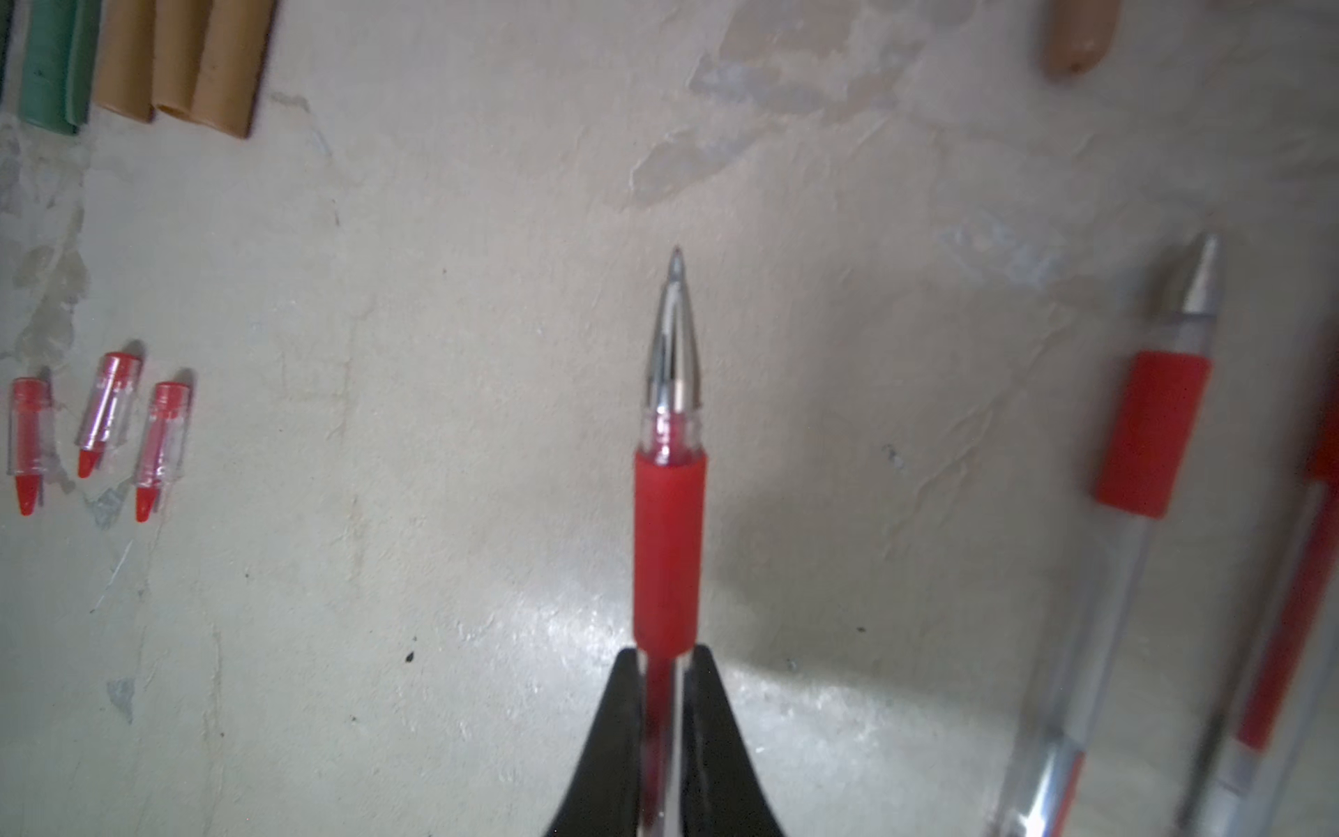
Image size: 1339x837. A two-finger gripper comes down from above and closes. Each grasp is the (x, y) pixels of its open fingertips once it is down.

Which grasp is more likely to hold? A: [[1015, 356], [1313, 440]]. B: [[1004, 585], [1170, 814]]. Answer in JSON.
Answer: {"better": "A", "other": "misses"}

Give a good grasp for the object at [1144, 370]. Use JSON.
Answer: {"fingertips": [[1051, 326], [1219, 552]]}

